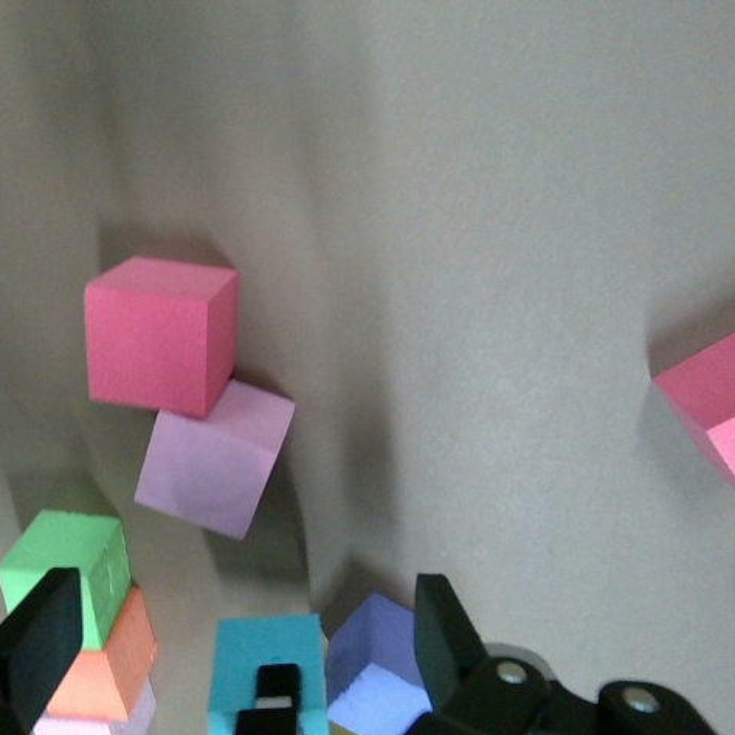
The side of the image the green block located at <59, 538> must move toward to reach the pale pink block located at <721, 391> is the right.
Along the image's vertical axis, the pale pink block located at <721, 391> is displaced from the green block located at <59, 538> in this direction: up.
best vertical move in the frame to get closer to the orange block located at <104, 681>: down
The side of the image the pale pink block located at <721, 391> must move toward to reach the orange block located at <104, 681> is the left.
